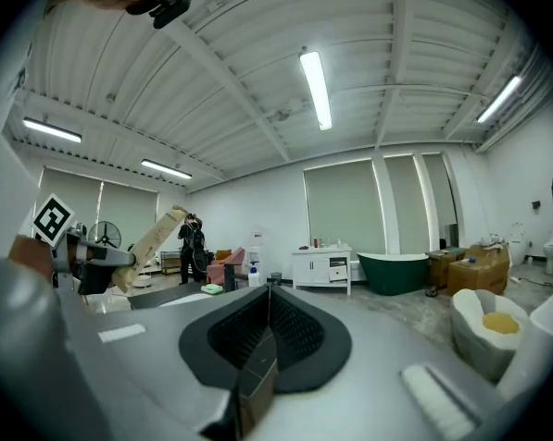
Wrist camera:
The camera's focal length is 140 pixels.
(1) What's the depth to the box @ (149,239)? Don't guess: give "can't see it" if it isn't shown.
Solution: ~0.21 m.
(2) How far is point (280,199) from me, looking through this camera?
Solution: ~3.10 m.
(3) Looking at this photo, what's the depth of point (157,219)?
Solution: ~3.37 m.
